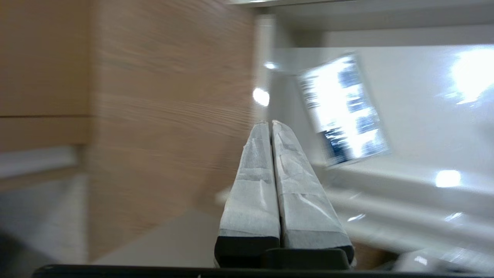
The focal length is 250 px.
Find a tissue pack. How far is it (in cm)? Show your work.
Pixel: (341, 112)
Endpoints: (323, 64), (360, 158)
Size in pixels = √((360 - 323)² + (158 - 64)²) = 101 px
Real size ≈ 18.5 cm
Distance = focal length × real size / size in pixels = 250 × 18.5 / 101 = 45.8 cm
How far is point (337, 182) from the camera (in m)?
0.512
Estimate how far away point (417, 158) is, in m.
0.456
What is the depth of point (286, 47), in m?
0.458
